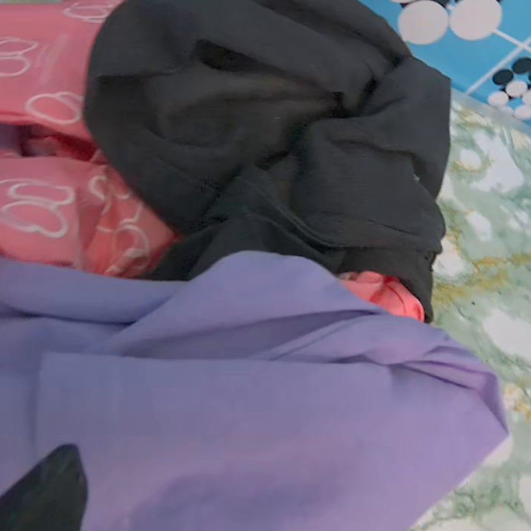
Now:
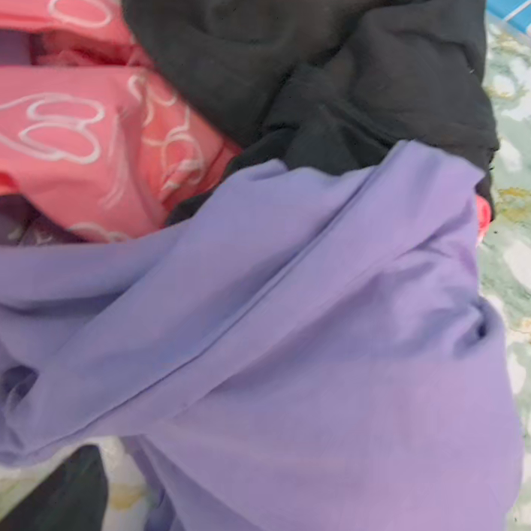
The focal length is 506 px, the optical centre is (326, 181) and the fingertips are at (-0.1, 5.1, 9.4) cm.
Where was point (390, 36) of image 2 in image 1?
[331, 145]
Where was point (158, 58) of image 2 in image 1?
[112, 158]
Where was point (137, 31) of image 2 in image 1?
[95, 133]
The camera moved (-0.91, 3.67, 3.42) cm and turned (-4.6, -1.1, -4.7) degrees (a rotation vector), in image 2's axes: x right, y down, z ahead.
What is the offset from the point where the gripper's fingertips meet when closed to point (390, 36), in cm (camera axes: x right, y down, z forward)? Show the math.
In image 1: (331, 145)
Lens distortion: small, but non-square pixels can throw off triangulation
Depth ~ 28.6 cm
Right of the camera ~ 3.6 cm
Down from the camera ~ -7.7 cm
Offset = (right, down, depth) - fingertips = (3.6, -7.7, 28.6) - (-0.1, 5.1, 9.4) = (3.7, -12.8, 19.2) cm
If I closed now, would that point be between the fingertips? no
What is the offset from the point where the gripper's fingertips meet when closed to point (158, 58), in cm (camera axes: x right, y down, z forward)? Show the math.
In image 1: (112, 158)
Lens distortion: small, but non-square pixels can throw off triangulation
Depth ~ 23.6 cm
Right of the camera ~ -7.9 cm
Down from the camera ~ -5.4 cm
Offset = (right, down, depth) - fingertips = (-7.9, -5.4, 23.6) - (-0.1, 5.1, 9.4) = (-7.8, -10.5, 14.2) cm
If I closed now, would that point be between the fingertips? no
